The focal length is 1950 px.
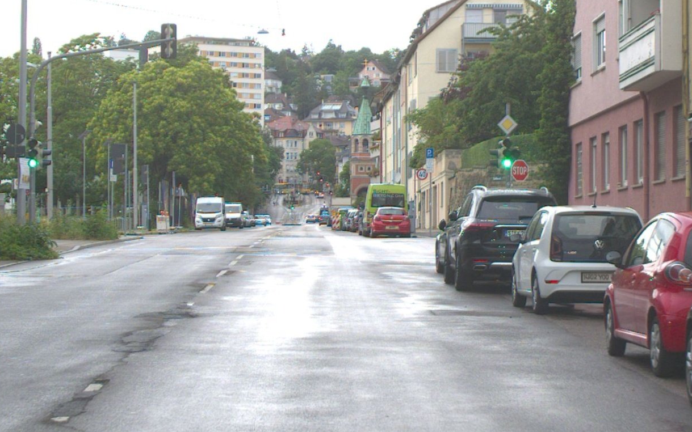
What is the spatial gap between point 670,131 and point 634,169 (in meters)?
4.94

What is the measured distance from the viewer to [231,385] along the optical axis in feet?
52.5

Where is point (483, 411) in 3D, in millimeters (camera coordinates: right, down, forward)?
(1031, 1457, 14609)

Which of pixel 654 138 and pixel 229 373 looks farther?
pixel 654 138

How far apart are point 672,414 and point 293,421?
2.97 meters

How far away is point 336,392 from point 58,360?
3.81 m

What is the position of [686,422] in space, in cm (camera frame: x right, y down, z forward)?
(247, 149, 1414)

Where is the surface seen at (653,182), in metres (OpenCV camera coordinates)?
(7.24, -0.79, 45.80)

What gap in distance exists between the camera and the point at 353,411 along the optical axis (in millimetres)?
14182

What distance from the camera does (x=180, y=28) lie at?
54692mm

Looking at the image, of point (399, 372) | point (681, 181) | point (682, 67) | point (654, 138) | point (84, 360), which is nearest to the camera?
point (399, 372)

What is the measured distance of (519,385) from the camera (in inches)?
638

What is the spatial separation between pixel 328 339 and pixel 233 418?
24.4ft

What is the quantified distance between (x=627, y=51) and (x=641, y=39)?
1436 millimetres

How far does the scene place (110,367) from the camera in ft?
57.7

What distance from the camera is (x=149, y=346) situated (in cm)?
1994

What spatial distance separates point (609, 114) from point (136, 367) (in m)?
35.4

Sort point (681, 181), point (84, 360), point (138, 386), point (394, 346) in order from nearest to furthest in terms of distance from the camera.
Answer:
1. point (138, 386)
2. point (84, 360)
3. point (394, 346)
4. point (681, 181)

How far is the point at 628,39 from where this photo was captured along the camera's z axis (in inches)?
1920

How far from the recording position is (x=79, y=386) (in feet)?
51.5

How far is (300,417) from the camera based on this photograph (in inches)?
539

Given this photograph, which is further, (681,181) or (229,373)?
(681,181)

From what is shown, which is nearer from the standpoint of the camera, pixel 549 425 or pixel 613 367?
pixel 549 425
